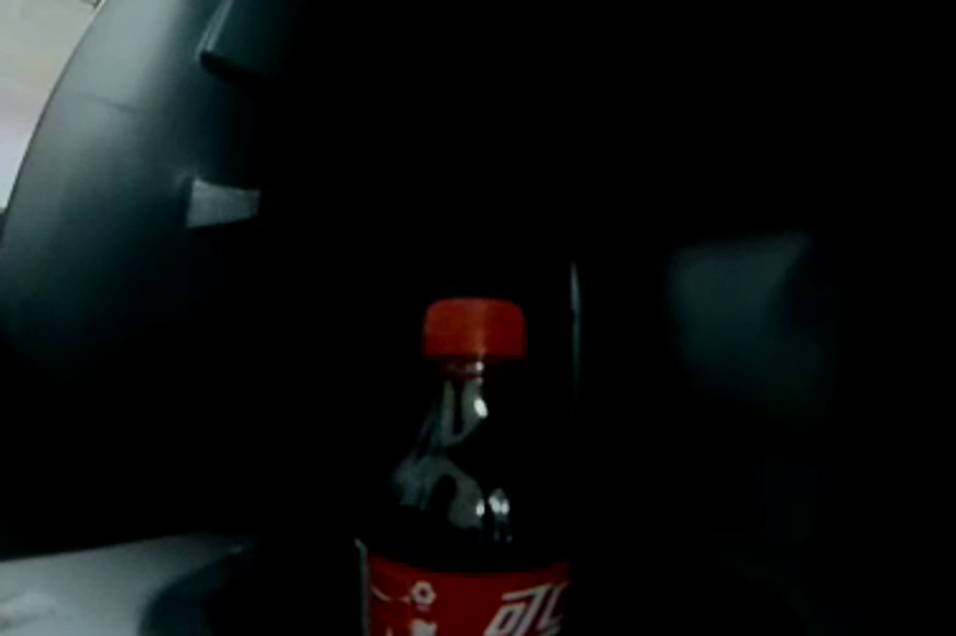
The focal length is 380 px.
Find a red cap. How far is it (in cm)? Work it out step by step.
Pixel: (472, 330)
Edge pixels: (424, 329), (526, 329)
Apparent size = 526 - 424 = 102 px
Actual size ≈ 2.7 cm
Distance from the camera = focal length * actual size / apparent size = 380 * 2.7 / 102 = 10.1 cm
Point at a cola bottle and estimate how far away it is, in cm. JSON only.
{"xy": [467, 540], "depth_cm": 7.2}
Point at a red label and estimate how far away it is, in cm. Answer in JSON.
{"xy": [467, 624], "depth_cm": 6.9}
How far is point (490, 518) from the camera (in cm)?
7.4
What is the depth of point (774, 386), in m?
0.204
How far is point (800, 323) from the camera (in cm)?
19.7
